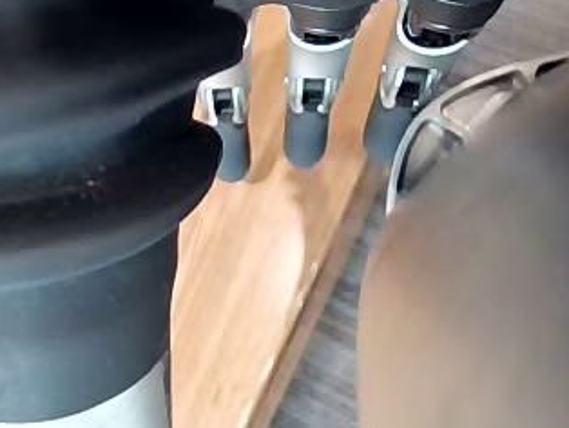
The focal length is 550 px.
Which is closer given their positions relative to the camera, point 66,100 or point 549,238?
point 66,100

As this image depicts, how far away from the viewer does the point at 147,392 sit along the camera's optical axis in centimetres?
7.1

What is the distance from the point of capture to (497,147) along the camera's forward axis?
4.21 inches

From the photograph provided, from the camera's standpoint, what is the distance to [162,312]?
68mm

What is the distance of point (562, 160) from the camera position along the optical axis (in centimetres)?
9.6

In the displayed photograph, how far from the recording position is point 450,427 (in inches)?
3.03

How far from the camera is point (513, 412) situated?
6.8 centimetres

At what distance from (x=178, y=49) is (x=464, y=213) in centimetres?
6.9

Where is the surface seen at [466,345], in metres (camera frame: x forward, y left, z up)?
(0.079, -0.026, -0.019)

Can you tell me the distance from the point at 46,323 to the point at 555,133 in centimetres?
9.1

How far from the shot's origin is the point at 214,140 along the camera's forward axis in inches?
2.51

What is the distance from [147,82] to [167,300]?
0.104ft

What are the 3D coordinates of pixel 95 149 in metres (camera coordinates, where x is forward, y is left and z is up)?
(0.049, 0.017, 0.006)

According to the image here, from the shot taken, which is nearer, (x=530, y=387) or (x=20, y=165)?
(x=20, y=165)

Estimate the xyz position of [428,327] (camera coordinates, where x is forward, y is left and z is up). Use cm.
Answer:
(9.0, -2.3, -1.8)

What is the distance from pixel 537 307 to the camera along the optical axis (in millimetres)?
76

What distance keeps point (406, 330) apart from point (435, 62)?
8.6cm

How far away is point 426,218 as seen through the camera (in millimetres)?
106

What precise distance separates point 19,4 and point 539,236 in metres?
0.078
